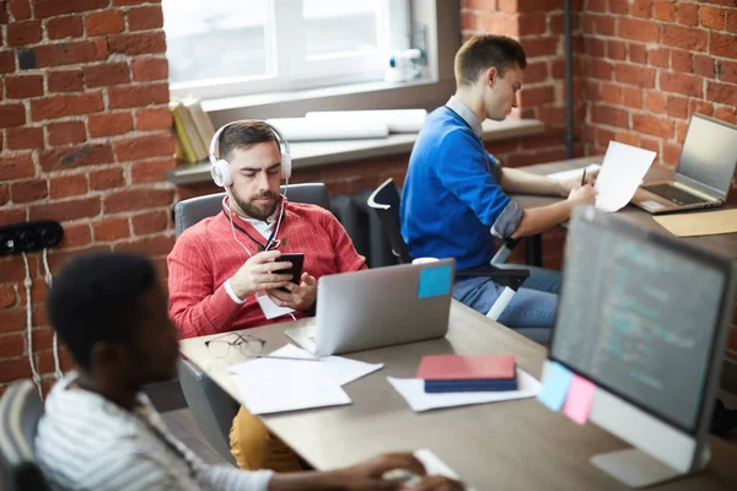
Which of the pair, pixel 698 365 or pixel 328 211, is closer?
pixel 698 365

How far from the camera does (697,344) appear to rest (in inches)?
70.4

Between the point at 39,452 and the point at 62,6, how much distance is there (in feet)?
7.51

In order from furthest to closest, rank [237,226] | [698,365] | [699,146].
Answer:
[699,146] → [237,226] → [698,365]

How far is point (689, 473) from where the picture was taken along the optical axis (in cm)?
193

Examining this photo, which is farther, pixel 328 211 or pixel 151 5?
pixel 151 5

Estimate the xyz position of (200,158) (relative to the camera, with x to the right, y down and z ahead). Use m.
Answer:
(-0.62, -0.32, 4.14)

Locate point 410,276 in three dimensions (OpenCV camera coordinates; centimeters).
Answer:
(9, 7, 248)

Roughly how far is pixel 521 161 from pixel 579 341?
8.63 ft

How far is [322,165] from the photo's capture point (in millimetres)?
4238

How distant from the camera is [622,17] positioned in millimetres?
4309

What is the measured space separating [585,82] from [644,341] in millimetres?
2878

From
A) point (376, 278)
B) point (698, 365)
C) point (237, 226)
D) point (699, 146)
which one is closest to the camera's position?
point (698, 365)

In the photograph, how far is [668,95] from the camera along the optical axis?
4141mm

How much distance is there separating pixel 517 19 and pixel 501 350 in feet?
7.30

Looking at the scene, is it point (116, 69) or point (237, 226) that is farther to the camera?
point (116, 69)

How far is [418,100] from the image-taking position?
15.3 ft

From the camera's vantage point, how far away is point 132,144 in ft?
12.9

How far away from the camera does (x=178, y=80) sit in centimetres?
445

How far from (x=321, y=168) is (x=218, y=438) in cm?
159

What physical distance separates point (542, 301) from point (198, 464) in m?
1.69

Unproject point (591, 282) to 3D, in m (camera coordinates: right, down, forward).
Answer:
(0.40, 0.07, 2.01)

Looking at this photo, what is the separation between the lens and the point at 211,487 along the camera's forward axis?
1.99 metres
